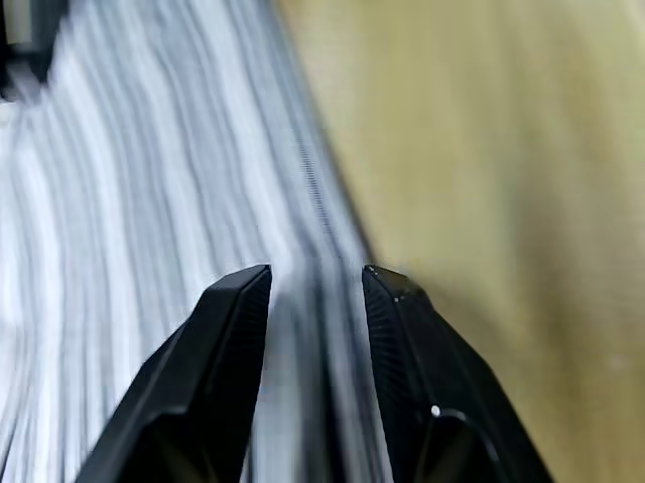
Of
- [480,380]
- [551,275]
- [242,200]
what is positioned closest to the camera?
[480,380]

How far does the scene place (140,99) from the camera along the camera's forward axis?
0.443 ft

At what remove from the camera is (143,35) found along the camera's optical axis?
0.444 ft

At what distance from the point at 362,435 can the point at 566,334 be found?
6.4 cm

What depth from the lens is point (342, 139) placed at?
11.3 cm

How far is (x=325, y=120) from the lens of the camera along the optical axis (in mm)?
116

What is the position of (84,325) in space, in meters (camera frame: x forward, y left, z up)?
(0.127, 0.099, -0.028)

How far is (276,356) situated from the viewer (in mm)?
101

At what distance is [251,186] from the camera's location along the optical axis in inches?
4.57

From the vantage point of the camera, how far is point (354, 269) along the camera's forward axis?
0.337 feet

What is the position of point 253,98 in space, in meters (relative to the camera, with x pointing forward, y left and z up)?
(0.120, 0.028, 0.063)

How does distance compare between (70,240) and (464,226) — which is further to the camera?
(70,240)

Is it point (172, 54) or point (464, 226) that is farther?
point (172, 54)

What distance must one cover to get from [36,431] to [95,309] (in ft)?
0.168

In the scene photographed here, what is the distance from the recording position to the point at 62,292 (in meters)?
0.133

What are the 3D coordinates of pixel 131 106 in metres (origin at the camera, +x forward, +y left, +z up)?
(0.136, 0.086, 0.068)

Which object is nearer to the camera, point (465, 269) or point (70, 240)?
point (465, 269)

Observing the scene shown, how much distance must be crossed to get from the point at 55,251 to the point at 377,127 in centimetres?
14.8

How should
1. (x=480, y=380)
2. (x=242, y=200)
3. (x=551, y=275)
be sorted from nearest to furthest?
(x=480, y=380), (x=551, y=275), (x=242, y=200)

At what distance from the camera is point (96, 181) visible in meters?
0.136

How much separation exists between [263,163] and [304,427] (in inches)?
3.59

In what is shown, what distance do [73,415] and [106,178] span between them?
0.098 metres

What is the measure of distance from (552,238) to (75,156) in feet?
0.631
